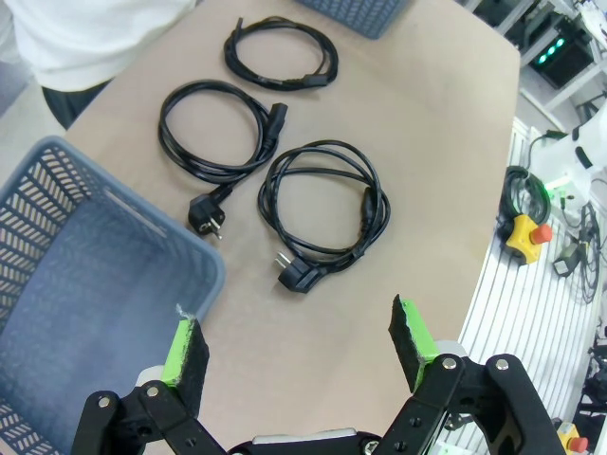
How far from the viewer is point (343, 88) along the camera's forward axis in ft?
1.593

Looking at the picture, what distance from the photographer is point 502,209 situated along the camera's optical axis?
0.670 metres

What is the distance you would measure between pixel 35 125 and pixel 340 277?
1423mm

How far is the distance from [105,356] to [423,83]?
616mm

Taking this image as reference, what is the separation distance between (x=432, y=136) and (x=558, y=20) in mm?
1870

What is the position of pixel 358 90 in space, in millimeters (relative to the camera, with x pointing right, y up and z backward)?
(80, 217, -491)

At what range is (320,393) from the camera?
36.1 centimetres

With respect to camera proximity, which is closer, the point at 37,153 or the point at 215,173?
the point at 37,153

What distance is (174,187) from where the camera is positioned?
1.274 ft

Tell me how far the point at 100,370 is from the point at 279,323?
0.699 ft

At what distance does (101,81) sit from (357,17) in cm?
43.3

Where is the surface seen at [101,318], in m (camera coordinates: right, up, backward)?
(-0.225, -0.096, -0.327)

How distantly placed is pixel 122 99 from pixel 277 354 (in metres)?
0.390

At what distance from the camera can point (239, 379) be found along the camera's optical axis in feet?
1.137

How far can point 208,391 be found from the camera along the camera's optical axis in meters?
0.336

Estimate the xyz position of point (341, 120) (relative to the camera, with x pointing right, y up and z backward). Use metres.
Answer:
(0.051, 0.158, -0.467)

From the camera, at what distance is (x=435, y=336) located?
0.410 meters

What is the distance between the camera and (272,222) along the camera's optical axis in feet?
1.299

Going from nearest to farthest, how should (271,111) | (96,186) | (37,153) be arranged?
(37,153) < (96,186) < (271,111)

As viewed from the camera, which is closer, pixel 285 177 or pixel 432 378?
pixel 432 378

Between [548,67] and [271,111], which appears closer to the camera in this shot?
[271,111]

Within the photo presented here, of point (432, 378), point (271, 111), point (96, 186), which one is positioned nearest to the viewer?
point (432, 378)

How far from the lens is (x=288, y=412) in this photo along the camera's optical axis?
13.68 inches
